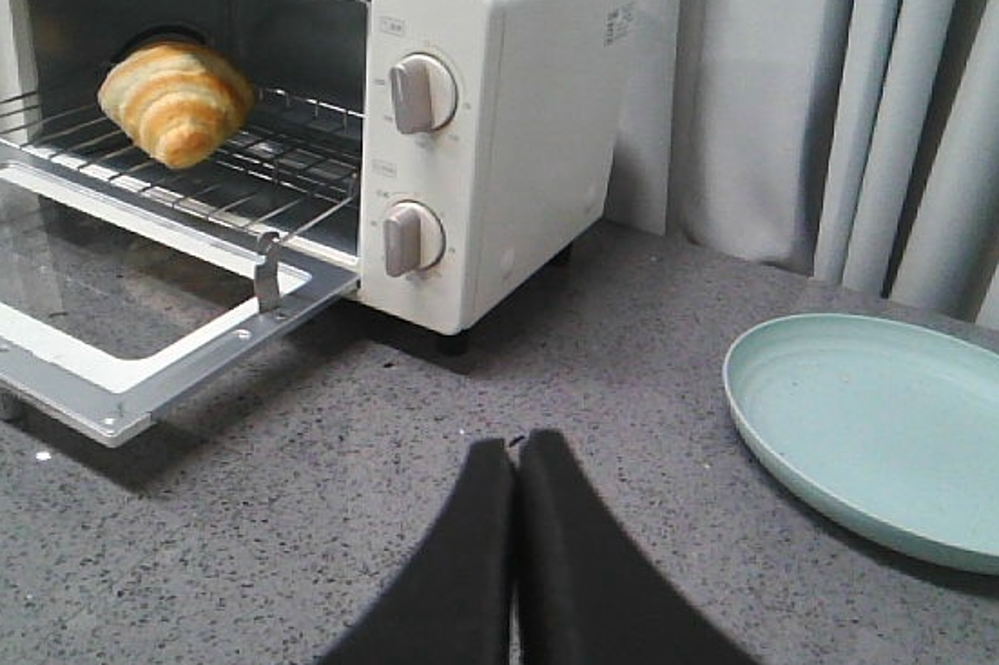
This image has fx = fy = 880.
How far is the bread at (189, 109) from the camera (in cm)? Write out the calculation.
Actual span ≈ 7.7 cm
Endpoints: (132, 52), (222, 142)
Apparent span = sqrt((222 - 132)^2 + (142 - 52)^2) = 127 px
Distance from the camera = focal length * actual span / apparent span = 880 * 7.7 / 127 = 53.4 cm
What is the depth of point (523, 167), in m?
0.47
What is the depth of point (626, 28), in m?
0.55
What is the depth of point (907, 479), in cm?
43.9
